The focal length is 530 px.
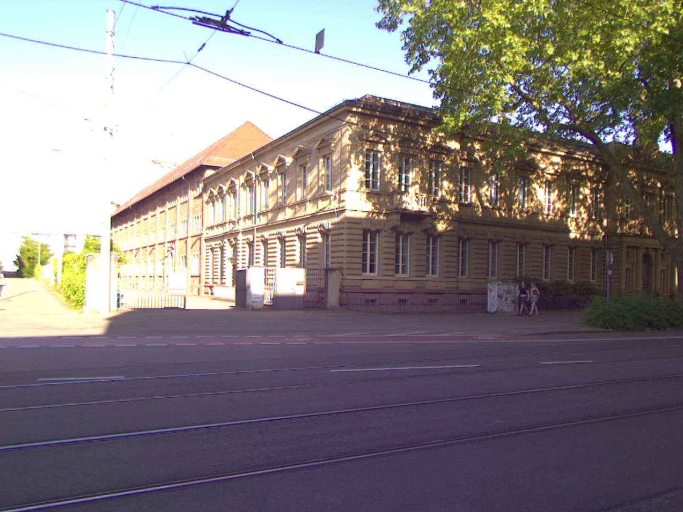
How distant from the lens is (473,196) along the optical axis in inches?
1302

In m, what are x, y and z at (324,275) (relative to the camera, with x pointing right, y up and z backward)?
(-0.90, -0.95, -27.14)

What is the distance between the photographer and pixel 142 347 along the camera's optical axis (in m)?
11.1

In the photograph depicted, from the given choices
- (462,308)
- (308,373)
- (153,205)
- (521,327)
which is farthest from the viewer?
(153,205)

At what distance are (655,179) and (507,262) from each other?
16.6 meters

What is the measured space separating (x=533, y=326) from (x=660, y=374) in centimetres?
983

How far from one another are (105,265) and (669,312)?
23.1 meters

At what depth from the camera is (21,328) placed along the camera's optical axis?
14241 millimetres

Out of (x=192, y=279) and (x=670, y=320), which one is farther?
(x=192, y=279)

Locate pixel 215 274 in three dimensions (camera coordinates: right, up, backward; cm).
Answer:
(-1079, -153, -4451)

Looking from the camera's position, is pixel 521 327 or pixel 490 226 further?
pixel 490 226

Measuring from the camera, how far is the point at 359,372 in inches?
341

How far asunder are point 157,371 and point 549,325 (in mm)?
15082

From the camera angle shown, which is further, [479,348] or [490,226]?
[490,226]

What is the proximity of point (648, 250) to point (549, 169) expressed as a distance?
1186 centimetres

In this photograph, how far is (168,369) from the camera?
8.31m

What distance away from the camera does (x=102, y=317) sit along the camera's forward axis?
18.1 meters

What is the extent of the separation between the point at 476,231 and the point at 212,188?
2338 cm

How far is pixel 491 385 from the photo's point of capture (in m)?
7.95

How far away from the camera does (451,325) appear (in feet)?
64.6

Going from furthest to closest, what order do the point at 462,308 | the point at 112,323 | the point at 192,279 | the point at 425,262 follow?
the point at 192,279
the point at 425,262
the point at 462,308
the point at 112,323

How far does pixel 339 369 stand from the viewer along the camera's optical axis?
898cm

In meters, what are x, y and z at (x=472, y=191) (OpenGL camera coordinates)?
(7.93, 3.78, -33.02)
